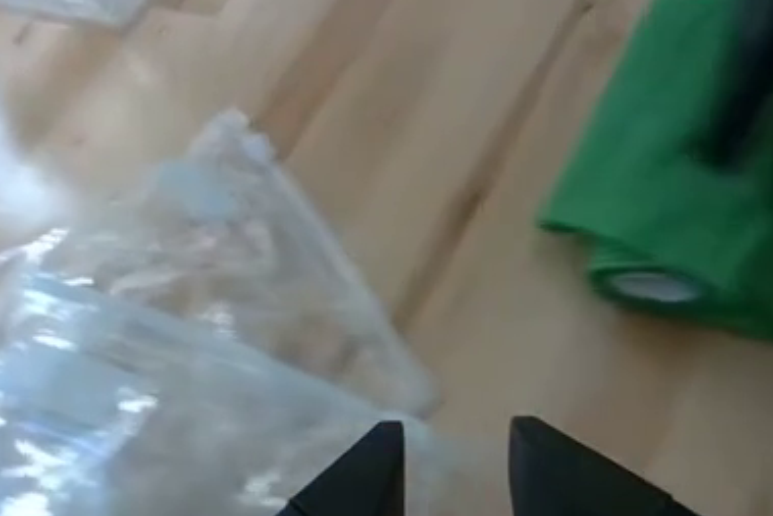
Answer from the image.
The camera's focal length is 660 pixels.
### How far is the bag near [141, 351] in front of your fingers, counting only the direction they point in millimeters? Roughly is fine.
142

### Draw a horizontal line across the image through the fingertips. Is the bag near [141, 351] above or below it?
above

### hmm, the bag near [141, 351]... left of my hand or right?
left

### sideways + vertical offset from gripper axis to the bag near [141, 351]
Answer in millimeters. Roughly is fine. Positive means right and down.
-106, 38

